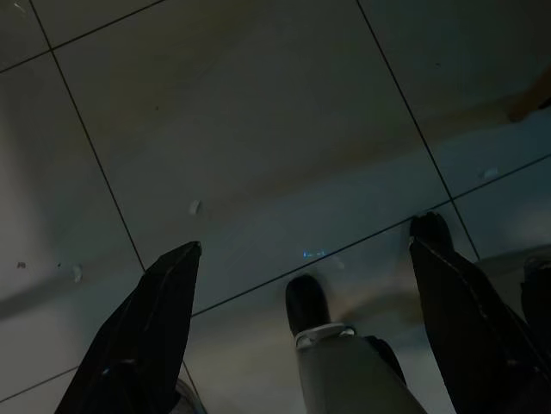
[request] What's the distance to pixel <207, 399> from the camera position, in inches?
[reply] Depth: 24.5 in.
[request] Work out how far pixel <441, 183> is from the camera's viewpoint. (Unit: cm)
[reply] About 64.8 cm from the camera.
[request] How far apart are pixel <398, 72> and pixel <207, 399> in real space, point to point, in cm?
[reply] About 71.5 cm.
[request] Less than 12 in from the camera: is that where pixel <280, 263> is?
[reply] no
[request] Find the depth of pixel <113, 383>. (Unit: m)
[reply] Depth: 0.063 m.
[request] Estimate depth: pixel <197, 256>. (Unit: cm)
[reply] Estimated at 10.8 cm.
